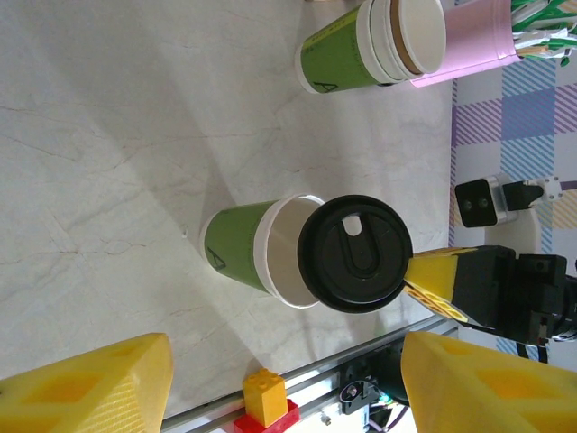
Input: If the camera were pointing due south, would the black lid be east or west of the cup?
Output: West.
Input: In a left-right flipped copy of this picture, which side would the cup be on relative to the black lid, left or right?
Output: Right.
